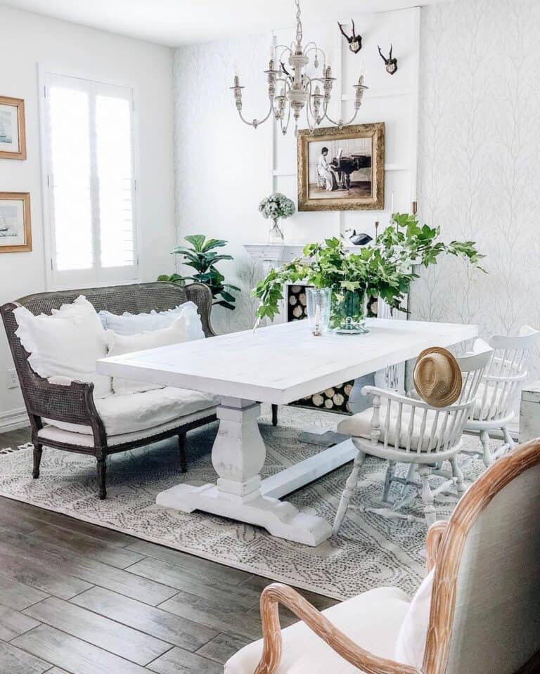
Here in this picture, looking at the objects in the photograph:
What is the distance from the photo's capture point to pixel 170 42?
5.94 metres

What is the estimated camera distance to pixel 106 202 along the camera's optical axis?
223 inches

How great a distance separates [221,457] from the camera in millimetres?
3396

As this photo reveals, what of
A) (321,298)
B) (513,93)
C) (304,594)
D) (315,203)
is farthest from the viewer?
(315,203)

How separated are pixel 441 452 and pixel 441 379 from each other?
61cm

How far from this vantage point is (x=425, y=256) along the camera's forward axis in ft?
13.2

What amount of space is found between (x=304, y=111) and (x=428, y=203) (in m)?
1.19

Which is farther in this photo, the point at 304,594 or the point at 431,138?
the point at 431,138

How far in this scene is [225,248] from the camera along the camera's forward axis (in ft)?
20.0

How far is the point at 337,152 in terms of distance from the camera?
17.6ft

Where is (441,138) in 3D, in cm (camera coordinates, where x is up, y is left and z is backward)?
(133, -114, -493)

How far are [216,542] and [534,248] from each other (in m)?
2.80

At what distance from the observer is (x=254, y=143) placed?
229 inches

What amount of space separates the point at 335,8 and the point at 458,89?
98 cm

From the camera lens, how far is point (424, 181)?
16.5 ft

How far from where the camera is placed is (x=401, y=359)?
3.55m

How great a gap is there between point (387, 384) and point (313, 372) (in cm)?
231

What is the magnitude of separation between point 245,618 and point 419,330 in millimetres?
2112

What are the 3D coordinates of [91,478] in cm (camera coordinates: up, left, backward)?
(-77, 98, -404)

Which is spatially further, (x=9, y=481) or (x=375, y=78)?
(x=375, y=78)

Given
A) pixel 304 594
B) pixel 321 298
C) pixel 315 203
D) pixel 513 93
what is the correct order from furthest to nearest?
1. pixel 315 203
2. pixel 513 93
3. pixel 321 298
4. pixel 304 594

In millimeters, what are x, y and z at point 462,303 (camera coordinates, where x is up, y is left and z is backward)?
(223, -1299, -4984)

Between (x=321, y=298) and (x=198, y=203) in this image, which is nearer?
(x=321, y=298)
